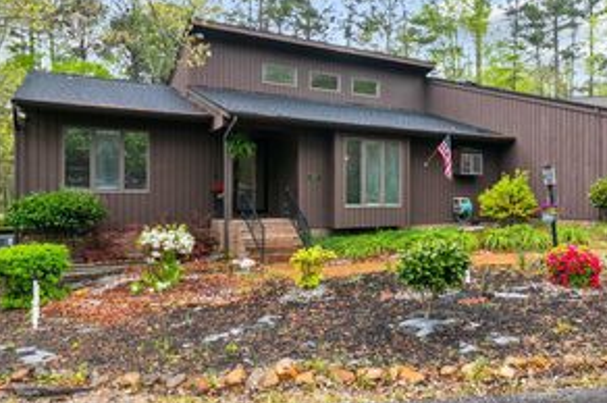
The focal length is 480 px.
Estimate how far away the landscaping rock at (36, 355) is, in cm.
439.1
